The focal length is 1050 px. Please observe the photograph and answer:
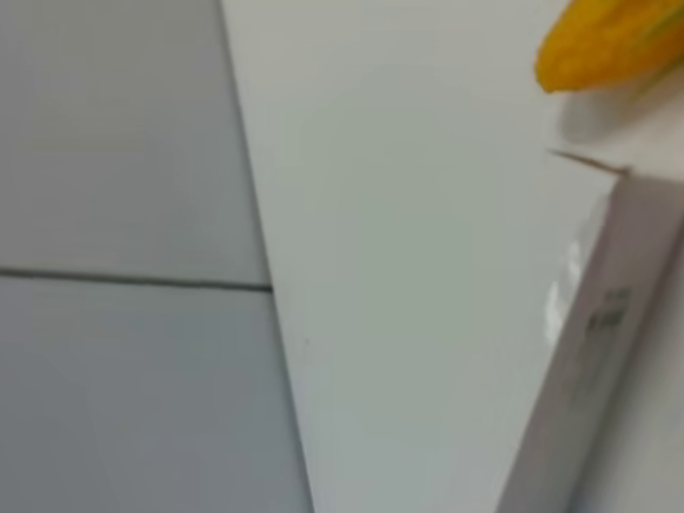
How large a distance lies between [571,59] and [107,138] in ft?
0.78

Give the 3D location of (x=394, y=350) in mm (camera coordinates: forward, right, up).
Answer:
(494, 25, -44)

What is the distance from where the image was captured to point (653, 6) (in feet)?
1.21

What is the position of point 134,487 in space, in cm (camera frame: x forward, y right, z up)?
(45.5, -8.9, -10.0)

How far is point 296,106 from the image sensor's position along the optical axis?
56.6cm

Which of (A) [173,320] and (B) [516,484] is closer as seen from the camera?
(B) [516,484]

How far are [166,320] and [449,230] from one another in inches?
5.58

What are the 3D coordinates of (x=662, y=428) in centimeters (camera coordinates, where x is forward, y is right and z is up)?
(39.3, 12.1, -6.5)

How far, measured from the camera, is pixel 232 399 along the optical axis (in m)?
0.52

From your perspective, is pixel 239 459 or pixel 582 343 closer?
pixel 582 343

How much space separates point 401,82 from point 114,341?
0.18 meters

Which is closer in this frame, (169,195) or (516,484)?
(516,484)

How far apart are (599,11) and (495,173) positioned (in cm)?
9.7

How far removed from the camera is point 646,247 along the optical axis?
37.4 centimetres

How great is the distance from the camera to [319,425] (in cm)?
52.7

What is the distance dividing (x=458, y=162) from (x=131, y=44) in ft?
0.64

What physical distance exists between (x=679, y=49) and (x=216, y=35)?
0.31 meters

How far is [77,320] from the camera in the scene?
0.47 m

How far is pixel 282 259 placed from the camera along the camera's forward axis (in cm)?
56.1

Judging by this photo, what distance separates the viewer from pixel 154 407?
479 mm

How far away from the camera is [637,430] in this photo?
15.75 inches
